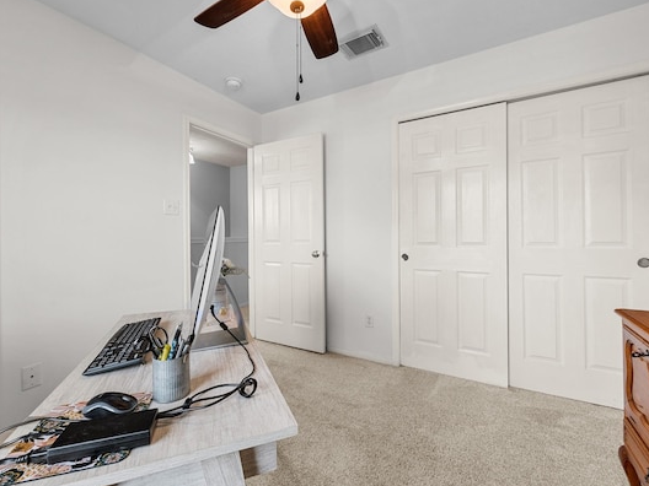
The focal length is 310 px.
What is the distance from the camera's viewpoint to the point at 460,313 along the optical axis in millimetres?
2464

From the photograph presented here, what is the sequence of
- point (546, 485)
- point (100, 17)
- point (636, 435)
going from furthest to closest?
point (100, 17)
point (546, 485)
point (636, 435)

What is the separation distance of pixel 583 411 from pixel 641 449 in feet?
3.47

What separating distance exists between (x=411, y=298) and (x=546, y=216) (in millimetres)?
1117

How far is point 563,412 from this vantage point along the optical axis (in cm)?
200

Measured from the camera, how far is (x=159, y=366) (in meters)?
0.71

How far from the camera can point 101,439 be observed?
1.76ft

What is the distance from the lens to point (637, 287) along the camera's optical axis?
1979 mm

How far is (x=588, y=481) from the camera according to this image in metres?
1.47

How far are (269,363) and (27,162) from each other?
219 cm

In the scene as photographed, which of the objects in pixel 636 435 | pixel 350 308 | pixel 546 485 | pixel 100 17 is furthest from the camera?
pixel 350 308

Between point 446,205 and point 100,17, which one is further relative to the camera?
point 446,205

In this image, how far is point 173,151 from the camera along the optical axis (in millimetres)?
2373

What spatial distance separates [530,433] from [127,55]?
11.4 feet

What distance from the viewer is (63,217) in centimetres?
176

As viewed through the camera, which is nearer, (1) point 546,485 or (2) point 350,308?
(1) point 546,485

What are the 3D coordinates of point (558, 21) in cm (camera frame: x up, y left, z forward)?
(140, -146, 199)

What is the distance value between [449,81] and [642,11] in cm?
105

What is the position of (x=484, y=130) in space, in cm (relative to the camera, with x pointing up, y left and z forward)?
(83, -117, 233)

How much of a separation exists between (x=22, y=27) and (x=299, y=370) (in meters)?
2.84

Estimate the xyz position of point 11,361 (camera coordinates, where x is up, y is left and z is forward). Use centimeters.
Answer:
(-62, 166, 157)

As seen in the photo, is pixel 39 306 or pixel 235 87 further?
pixel 235 87

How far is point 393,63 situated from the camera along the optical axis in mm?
2414
